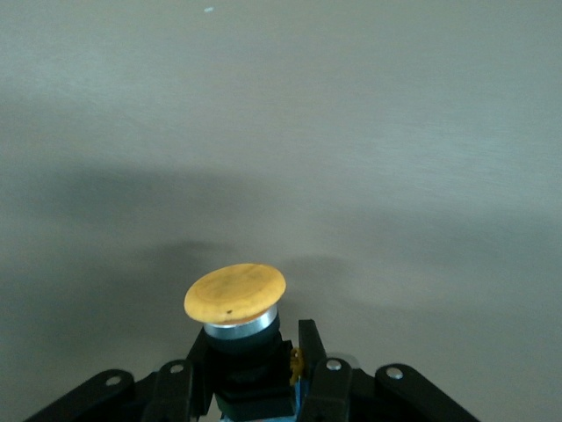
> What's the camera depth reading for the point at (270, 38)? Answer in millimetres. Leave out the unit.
182
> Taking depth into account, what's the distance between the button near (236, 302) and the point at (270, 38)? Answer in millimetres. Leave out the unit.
139
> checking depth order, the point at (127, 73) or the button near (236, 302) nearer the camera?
button near (236, 302)
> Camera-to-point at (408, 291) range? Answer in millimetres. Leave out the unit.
200
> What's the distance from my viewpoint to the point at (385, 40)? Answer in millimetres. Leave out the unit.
183
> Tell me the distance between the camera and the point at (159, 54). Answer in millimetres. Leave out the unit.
184
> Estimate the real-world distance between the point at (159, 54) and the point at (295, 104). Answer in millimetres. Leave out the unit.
79
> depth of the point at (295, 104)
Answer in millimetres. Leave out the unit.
187
